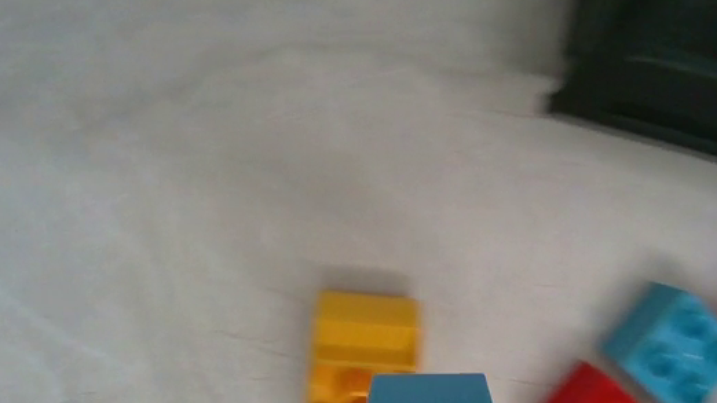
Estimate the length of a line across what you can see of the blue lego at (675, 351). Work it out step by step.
True size ≈ 3.1 cm
Edge pixels: (644, 387), (709, 312)
Size in pixels = √((709 - 644)² + (387 - 312)²) = 99 px
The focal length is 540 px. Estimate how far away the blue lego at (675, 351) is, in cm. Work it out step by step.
Distance = focal length · true size / size in pixels = 540 · 3.1 / 99 = 16.9 cm
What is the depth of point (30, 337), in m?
0.16
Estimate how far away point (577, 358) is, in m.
0.19
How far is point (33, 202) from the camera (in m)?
0.16
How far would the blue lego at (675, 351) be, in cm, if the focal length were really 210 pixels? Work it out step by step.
Distance = focal length · true size / size in pixels = 210 · 3.1 / 99 = 6.6 cm
